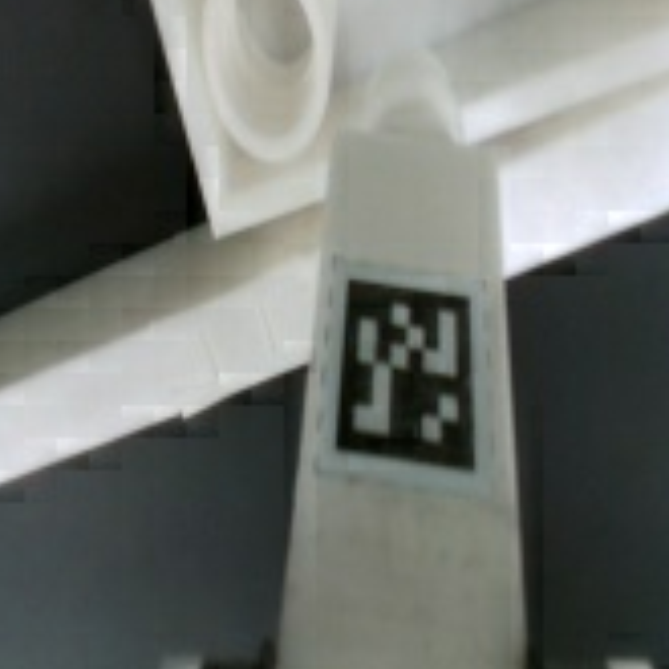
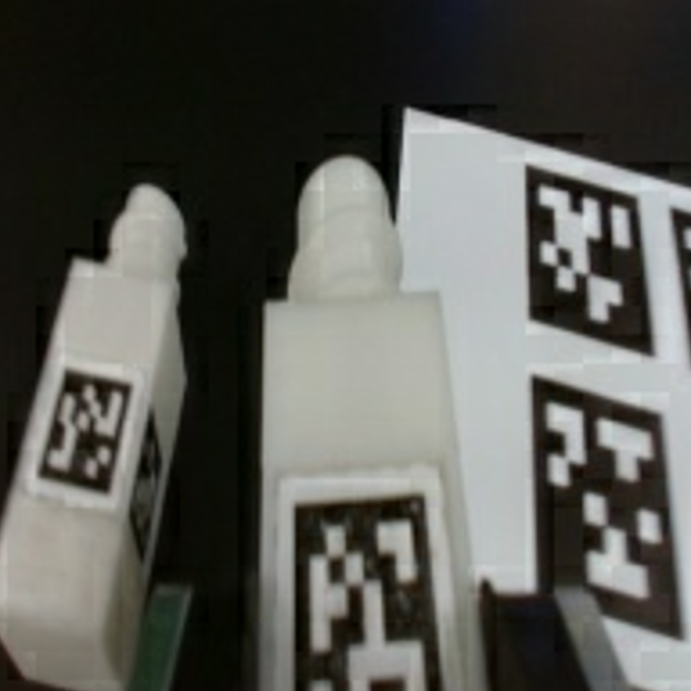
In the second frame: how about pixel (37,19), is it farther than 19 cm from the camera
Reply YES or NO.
YES
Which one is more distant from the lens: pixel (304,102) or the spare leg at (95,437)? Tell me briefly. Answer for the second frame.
That's pixel (304,102).
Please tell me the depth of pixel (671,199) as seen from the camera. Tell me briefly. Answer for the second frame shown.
Depth: 25.1 cm.
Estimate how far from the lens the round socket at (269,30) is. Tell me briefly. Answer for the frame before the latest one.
17.9 cm.
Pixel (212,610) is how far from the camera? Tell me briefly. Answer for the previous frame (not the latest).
Close to 28.8 cm.
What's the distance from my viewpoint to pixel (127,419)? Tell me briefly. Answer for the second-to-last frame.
Close to 21.1 cm.
